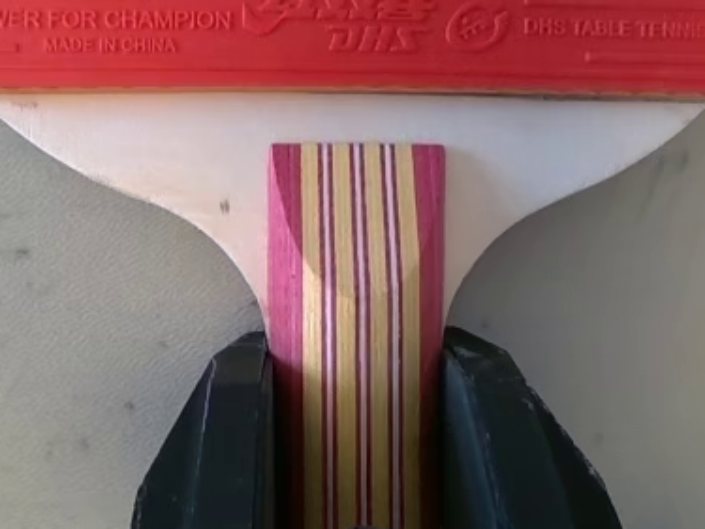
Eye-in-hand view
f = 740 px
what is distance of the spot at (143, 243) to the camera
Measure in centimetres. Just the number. 10.9
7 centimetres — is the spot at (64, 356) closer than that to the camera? Nope.
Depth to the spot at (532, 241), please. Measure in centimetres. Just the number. 11.9
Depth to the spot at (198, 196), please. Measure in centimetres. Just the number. 9.9
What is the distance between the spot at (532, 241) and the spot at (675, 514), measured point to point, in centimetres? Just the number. 4.8
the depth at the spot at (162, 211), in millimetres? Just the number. 110
